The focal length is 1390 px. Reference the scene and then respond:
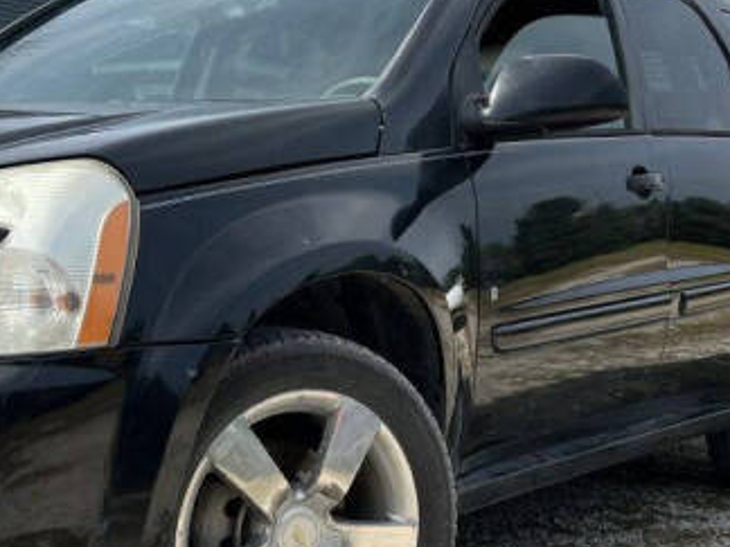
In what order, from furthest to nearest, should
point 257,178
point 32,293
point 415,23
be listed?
point 415,23 → point 257,178 → point 32,293

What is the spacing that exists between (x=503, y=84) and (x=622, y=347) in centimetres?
92

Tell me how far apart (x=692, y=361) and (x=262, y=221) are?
6.56 feet

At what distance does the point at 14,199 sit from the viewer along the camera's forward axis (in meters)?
2.30

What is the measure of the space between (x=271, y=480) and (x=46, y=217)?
0.67 meters

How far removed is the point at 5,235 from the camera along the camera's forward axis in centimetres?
225

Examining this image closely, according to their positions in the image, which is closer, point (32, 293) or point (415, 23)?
point (32, 293)

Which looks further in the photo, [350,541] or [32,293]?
[350,541]

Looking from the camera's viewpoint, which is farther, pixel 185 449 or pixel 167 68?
pixel 167 68

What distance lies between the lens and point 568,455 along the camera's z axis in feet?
11.9

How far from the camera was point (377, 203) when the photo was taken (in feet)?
9.48

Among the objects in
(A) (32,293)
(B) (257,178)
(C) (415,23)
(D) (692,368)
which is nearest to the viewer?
(A) (32,293)

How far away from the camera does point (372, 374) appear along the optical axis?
276 centimetres

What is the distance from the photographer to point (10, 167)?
2342 millimetres

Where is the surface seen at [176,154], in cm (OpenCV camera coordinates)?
(-34, -22, 250)

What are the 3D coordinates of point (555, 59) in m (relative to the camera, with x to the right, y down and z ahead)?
(0.43, -0.49, 3.26)

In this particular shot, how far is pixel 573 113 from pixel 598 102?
7 cm

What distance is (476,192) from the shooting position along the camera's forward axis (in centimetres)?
318

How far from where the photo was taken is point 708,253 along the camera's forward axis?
13.8ft

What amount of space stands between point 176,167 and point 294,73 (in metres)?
0.87

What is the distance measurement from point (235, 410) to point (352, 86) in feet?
3.09

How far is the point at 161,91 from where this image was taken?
335cm

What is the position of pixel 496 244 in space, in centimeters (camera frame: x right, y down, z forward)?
(29, -7, 322)
